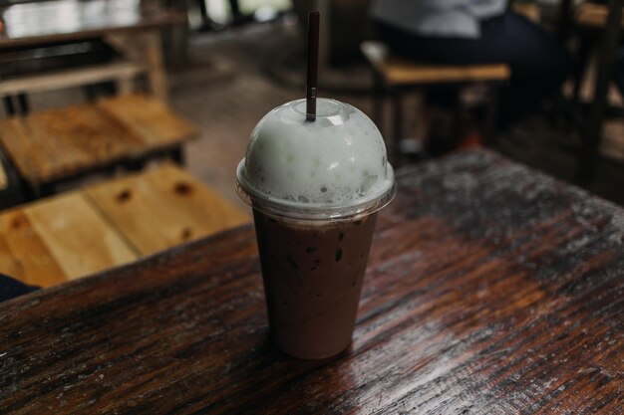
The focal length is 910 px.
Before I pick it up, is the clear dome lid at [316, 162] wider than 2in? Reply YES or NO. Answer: YES.
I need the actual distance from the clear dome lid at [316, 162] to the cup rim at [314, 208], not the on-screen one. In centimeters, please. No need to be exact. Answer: Around 3cm, point to point.
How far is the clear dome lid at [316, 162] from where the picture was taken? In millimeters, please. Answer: Looks like 548mm.
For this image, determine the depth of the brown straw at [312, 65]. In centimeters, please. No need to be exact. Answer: I'd say 55cm.
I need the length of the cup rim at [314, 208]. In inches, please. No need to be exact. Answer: Somewhere around 4in.
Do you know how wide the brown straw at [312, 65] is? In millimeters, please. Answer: I'd say 6mm.
